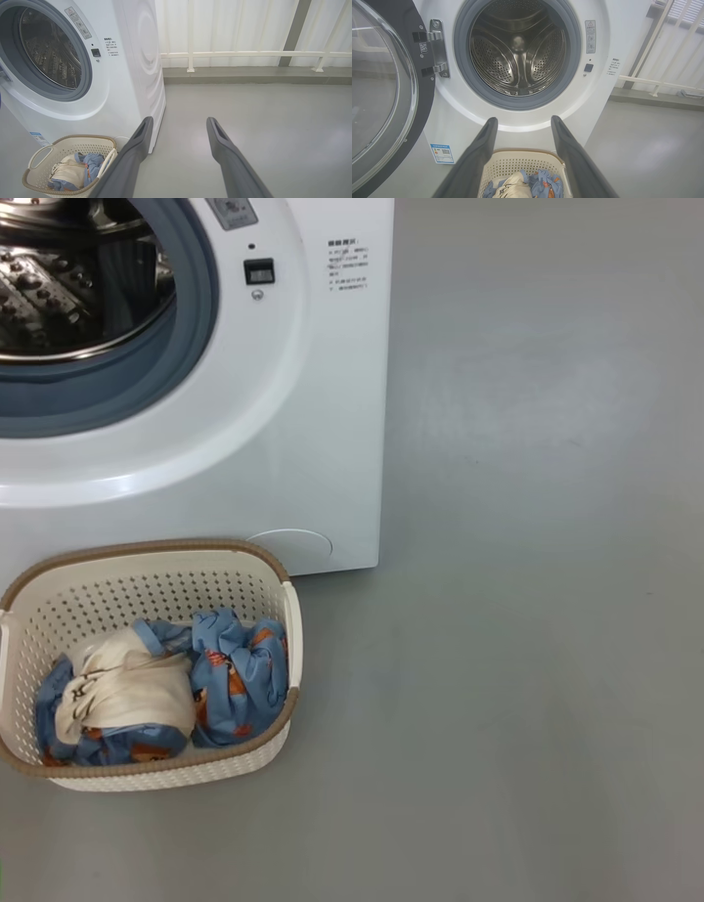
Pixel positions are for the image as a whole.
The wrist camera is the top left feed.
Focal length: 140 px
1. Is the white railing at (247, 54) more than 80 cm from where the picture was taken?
yes
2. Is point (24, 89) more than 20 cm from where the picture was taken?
yes
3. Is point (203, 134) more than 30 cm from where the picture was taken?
yes
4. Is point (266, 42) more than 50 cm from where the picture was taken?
yes
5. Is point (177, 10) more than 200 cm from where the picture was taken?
no
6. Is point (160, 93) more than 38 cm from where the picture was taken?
yes
